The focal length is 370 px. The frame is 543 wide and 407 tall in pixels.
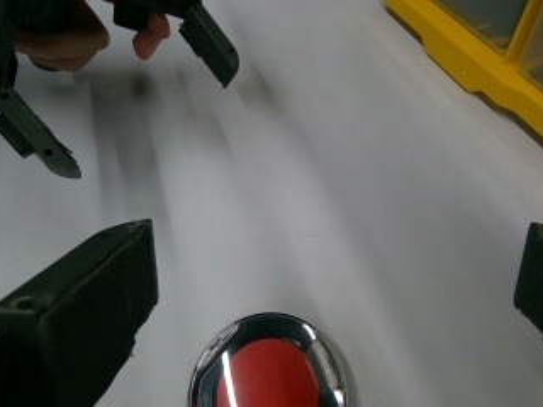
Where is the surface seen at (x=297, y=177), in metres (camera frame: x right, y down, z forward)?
(0.016, -0.015, 0.214)

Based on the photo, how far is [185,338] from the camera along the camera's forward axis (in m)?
0.170

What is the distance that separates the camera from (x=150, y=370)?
164mm

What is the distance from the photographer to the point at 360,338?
0.158 metres

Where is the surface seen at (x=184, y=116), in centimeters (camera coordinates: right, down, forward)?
(-6.0, -6.0, 25.8)

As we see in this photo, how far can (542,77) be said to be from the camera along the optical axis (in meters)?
0.189

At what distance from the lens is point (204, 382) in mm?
150

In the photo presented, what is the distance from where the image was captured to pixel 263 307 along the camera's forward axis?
0.565 ft

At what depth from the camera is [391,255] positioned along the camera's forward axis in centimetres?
17.7

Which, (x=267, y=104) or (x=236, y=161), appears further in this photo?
(x=267, y=104)

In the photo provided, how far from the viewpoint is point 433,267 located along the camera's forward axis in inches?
6.69

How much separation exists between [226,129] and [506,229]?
17.3 cm

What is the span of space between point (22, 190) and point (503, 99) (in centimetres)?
29.7

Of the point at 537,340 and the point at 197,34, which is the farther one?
the point at 197,34

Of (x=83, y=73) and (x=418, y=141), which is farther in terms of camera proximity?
(x=83, y=73)

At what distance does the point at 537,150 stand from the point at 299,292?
0.158 metres

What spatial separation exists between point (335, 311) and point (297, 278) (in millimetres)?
24
